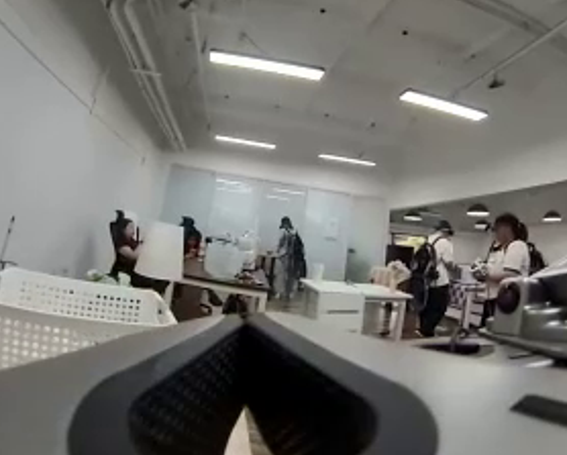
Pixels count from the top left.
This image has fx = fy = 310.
Query: nearer the camera? the spot at (158, 211) or the basket at pixel (62, 317)
Result: basket at pixel (62, 317)
Query: Measure the spot at (158, 211) to the basket at pixel (62, 317), straight line. (in meters) Number only.
Result: 5.25
Query: depth from camera for the spot at (337, 19)
(in meters) Number only.
Result: 2.90
Query: Who's closer to the camera, the spot at (514, 129) or the spot at (227, 125)?
Result: spot at (514, 129)
Query: what is distance of the spot at (413, 219) to the camera
(in meters) Number only.
Result: 5.78
Query: distance the spot at (514, 129) and the spot at (68, 180)
(in meters) Number only.
Result: 5.79
Query: Quick one: the spot at (506, 135) nearer the lens than the spot at (68, 180)?
Result: No.
